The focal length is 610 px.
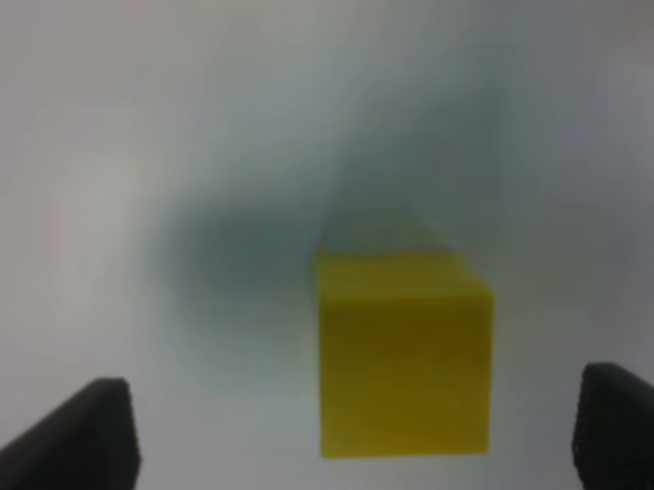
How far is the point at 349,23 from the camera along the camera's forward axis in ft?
0.53

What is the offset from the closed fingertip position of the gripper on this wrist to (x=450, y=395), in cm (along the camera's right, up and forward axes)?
(2.4, -0.3, 2.2)

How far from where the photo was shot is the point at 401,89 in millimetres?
166

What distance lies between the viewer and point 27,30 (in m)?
0.15

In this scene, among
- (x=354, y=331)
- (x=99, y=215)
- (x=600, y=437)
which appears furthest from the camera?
(x=99, y=215)

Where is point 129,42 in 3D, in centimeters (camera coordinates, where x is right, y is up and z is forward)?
(-5.0, 5.2, 15.8)

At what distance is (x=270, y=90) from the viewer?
0.535ft

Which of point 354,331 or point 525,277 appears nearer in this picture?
point 354,331

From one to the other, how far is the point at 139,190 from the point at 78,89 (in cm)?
2.9

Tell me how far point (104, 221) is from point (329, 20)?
3.14 inches

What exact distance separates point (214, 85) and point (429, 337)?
0.279ft

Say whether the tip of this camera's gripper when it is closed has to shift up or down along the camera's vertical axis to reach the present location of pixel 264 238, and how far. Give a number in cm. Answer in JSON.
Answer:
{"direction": "up", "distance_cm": 3.4}

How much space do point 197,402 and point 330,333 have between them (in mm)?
63

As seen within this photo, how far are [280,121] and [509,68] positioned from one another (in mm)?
63

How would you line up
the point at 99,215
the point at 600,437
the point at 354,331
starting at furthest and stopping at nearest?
the point at 99,215, the point at 354,331, the point at 600,437

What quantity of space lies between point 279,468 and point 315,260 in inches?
2.55

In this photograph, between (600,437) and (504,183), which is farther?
(504,183)

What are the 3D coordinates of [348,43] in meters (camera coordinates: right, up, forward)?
(0.006, 0.054, 0.162)

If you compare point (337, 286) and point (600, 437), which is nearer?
point (600, 437)

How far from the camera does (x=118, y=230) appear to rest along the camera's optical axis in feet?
0.55

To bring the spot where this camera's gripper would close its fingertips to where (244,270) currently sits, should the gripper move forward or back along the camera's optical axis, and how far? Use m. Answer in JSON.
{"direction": "forward", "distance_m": 0.053}

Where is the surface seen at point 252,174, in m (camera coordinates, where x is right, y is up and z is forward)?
(-0.020, 0.020, 0.167)

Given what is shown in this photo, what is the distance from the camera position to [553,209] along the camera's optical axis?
6.96 inches

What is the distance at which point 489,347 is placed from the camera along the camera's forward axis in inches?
5.57

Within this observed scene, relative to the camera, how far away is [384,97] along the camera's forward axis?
16.6 centimetres

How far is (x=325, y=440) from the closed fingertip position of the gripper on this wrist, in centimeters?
2.7

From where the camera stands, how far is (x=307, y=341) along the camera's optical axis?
179 mm
